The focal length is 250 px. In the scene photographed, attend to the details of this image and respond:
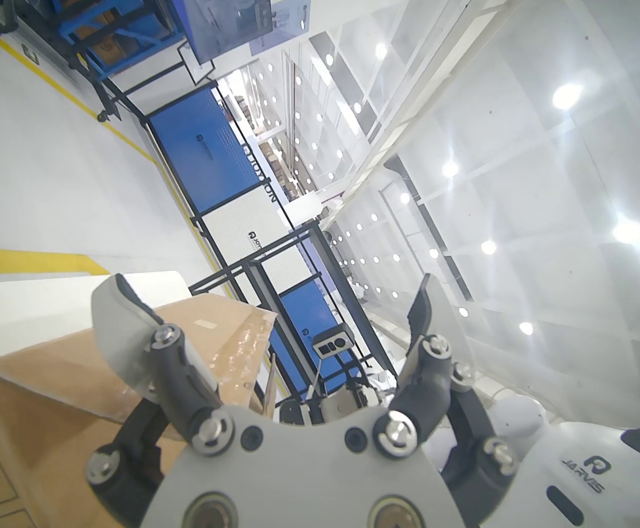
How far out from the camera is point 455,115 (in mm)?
3939

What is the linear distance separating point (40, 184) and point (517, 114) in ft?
16.48

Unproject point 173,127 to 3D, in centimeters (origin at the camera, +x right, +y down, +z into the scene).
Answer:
(-191.3, -179.6, 301.7)

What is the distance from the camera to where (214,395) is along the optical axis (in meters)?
0.07

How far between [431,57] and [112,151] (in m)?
4.32

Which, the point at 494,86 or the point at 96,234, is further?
the point at 494,86

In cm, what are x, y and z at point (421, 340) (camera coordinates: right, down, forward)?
(3.5, 2.6, 8.5)

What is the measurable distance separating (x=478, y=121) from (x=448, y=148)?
1.859ft

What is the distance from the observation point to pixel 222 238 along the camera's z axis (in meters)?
3.14

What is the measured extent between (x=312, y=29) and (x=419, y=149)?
2.64 meters

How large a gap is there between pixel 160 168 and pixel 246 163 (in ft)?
3.46

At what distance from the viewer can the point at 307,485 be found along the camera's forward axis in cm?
4.8

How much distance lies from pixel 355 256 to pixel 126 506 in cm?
632.3

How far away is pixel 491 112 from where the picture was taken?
3568 mm

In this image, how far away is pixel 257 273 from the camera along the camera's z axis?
47.83 inches

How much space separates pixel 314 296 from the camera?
10.423ft

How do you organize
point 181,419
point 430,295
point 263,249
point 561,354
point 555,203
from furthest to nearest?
1. point 561,354
2. point 555,203
3. point 263,249
4. point 430,295
5. point 181,419

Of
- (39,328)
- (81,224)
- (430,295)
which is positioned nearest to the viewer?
(430,295)

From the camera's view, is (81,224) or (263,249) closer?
(263,249)

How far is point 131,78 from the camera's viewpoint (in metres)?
2.35

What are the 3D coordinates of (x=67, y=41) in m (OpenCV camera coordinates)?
(-1.915, -1.708, 1.510)

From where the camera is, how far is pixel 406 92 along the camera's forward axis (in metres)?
3.93
